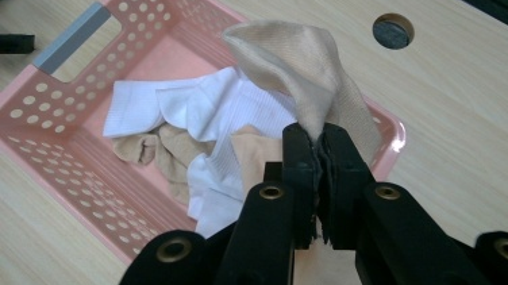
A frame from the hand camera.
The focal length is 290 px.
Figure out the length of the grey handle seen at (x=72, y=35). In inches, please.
Taking its longest dimension, the grey handle seen at (x=72, y=35) measures about 3.0 inches.
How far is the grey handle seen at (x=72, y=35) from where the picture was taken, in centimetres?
The camera sees the grey handle seen at (x=72, y=35) at a depth of 26.1 centimetres.
